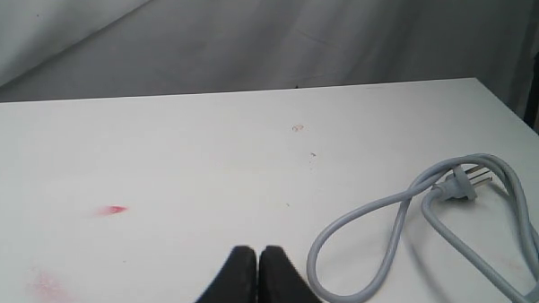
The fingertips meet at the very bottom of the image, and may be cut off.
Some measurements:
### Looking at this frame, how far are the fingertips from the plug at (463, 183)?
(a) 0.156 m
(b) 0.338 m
b

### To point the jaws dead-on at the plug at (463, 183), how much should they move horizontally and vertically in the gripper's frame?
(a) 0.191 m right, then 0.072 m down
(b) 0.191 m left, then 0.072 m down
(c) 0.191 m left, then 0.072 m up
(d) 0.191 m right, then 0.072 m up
a

